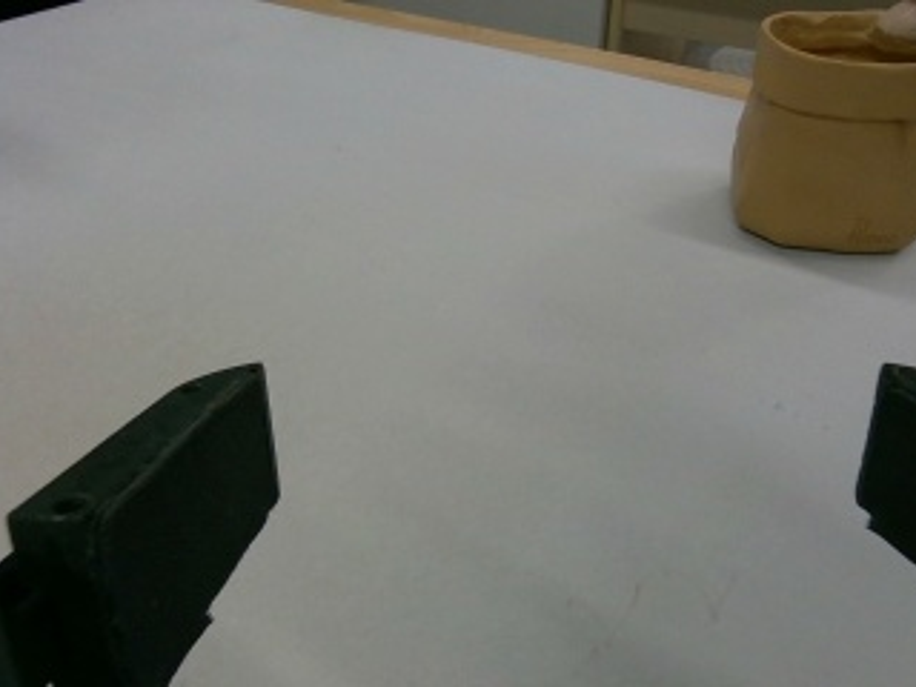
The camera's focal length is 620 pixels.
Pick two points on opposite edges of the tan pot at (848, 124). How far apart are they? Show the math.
Real span ≈ 8.1 cm
Edge pixels: (831, 249), (872, 50)
Span in pixels = √((872 − 831)² + (249 − 50)²) = 203 px
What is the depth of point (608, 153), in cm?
31.9
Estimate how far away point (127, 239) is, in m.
0.265
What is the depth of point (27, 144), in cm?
33.1
